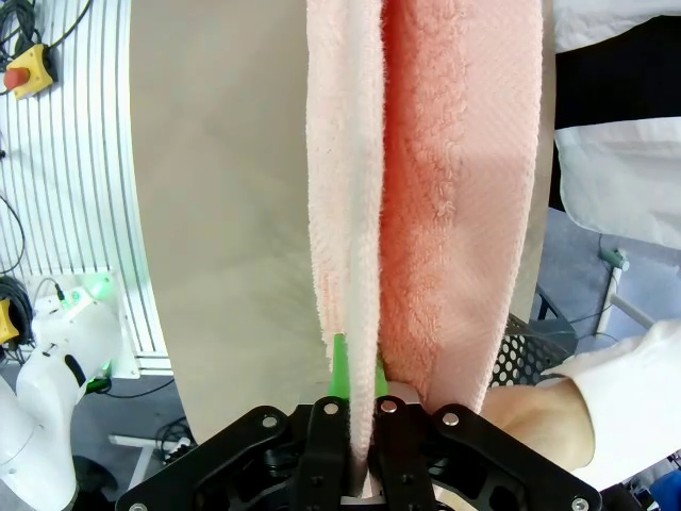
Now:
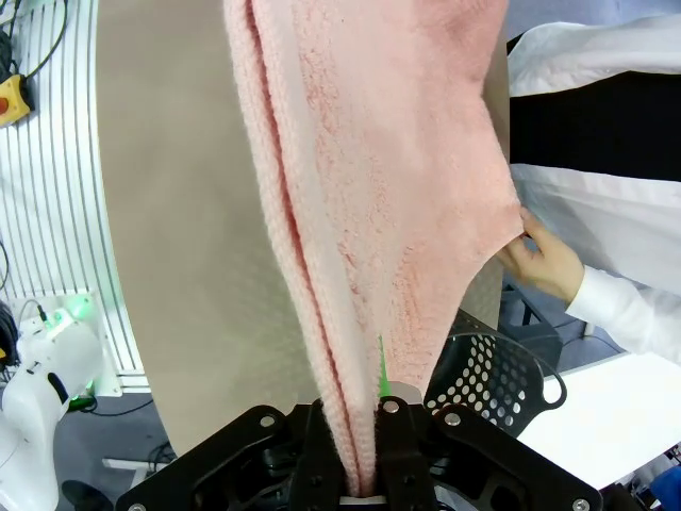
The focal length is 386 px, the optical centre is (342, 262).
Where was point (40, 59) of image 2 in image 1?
[65, 28]
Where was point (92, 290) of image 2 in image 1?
[112, 268]
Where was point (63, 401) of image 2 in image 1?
[80, 385]
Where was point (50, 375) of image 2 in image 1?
[67, 357]
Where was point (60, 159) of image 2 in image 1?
[83, 132]
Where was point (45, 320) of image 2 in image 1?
[62, 300]
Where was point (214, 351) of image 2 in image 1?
[243, 338]
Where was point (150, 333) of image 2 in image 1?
[177, 317]
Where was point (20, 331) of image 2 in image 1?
[35, 310]
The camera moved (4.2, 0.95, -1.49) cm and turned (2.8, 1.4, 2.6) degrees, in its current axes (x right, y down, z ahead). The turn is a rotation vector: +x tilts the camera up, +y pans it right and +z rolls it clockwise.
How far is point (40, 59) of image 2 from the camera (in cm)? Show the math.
Same point in image 1: (65, 28)
Lens distortion: too large to triangulate
Estimated depth ≈ 49.1 cm
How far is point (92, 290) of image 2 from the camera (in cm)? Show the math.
Same point in image 1: (112, 268)
Lens distortion: too large to triangulate
Estimated depth ≈ 63.5 cm
